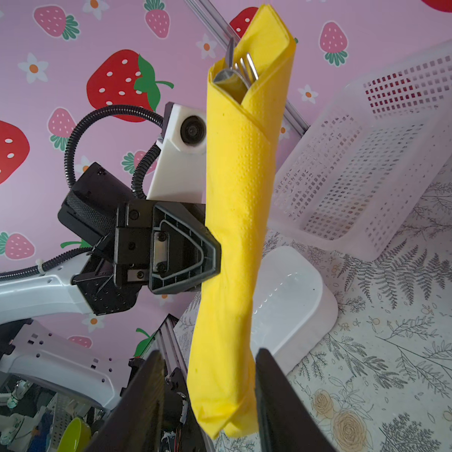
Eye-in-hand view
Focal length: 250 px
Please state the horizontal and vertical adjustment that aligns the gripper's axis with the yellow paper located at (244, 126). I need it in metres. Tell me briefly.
Just 0.017 m to the right and 0.072 m up.
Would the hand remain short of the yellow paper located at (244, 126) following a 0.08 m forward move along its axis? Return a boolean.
false
